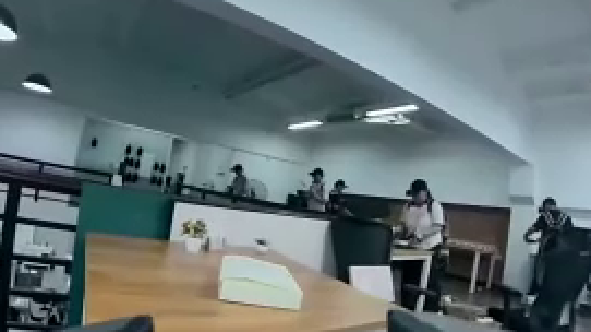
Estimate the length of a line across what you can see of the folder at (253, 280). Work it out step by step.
Real size: about 23.9 cm
Edges: (219, 276), (299, 287)
Size in the image = sqrt((299 - 219)^2 + (287 - 276)^2) = 81 px
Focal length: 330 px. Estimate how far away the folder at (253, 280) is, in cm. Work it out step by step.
Depth = focal length * real size / size in the image = 330 * 23.9 / 81 = 97.4 cm
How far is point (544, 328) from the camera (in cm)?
165.0
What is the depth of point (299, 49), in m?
2.306
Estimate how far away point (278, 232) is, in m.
1.921
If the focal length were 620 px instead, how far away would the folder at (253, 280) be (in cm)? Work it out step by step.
Depth = focal length * real size / size in the image = 620 * 23.9 / 81 = 182.9 cm
